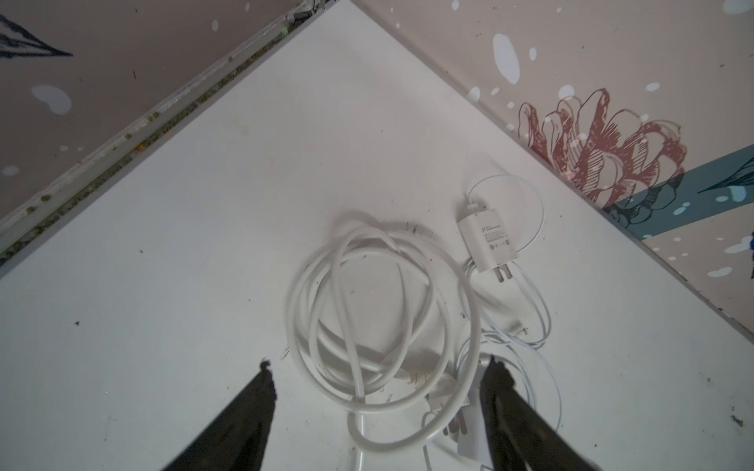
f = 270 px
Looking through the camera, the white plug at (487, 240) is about 11.1 in away.
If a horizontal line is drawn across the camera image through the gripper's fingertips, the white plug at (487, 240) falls above it.
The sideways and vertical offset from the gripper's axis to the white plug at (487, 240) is 4.8 in right and 1.9 in down.
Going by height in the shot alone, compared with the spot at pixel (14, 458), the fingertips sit higher.
